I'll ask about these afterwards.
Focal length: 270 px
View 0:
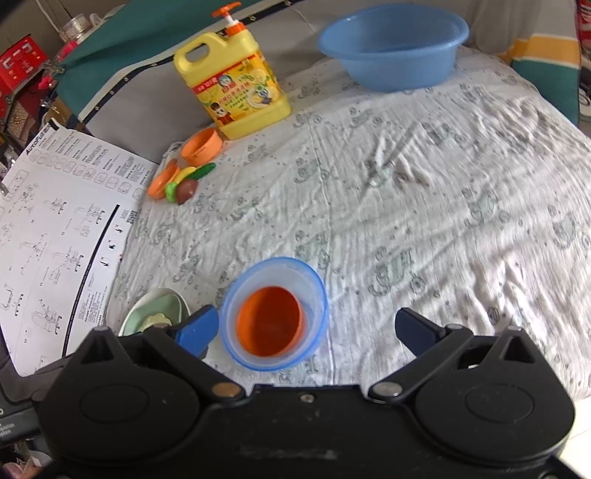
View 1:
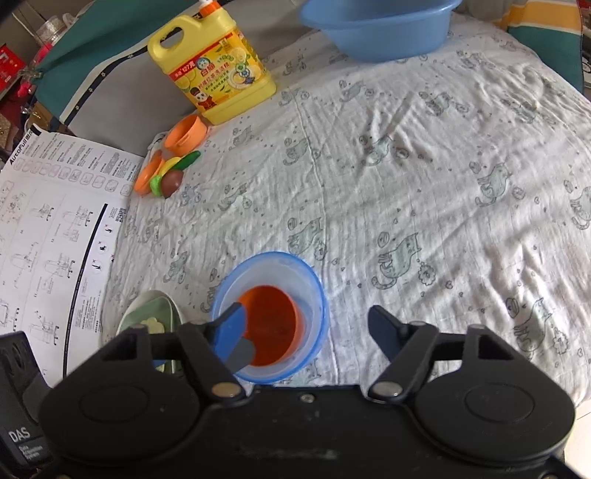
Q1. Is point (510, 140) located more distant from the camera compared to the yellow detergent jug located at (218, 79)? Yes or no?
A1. No.

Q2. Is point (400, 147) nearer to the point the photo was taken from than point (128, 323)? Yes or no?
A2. Yes.

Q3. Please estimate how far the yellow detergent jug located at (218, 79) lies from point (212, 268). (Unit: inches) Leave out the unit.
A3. 12.7

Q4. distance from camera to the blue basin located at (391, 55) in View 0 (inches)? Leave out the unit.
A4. 11.9

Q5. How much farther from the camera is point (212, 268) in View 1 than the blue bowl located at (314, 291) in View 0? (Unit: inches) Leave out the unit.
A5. 3.4

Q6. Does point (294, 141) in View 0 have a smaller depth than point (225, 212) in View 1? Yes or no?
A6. No.

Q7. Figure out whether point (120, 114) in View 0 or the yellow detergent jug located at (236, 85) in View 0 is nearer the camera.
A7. yellow detergent jug located at (236, 85) in View 0

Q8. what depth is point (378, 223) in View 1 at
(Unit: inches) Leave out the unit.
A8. 9.5

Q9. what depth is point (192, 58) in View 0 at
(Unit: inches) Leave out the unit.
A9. 19.9

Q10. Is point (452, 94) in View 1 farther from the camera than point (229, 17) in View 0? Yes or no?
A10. No.

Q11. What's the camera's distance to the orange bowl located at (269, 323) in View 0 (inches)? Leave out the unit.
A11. 9.2

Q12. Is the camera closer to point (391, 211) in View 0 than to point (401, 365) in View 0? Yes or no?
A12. No.

